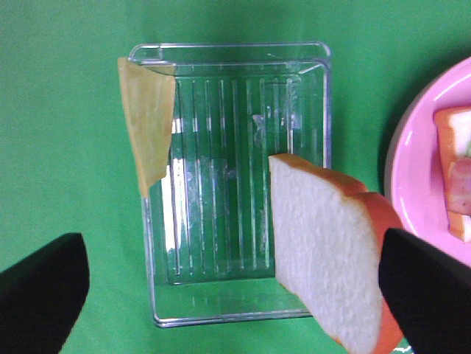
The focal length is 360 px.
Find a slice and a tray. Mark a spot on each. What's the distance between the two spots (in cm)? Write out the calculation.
Slice: pixel (452, 121), depth ~ 28.8 cm
Tray: pixel (252, 102), depth ~ 29.4 cm
Gap in the image plane ~ 15.7 cm
Depth gap = 29.4 - 28.8 = 0.6 cm
Distance = sqrt(gap in the image plane**2 + depth gap**2) = sqrt(15.7**2 + 0.6**2) = 15.7 cm
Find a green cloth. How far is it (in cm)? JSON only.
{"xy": [69, 180], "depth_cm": 29.2}
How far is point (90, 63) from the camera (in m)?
0.280
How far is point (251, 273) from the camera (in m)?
0.315
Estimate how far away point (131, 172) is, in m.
0.295
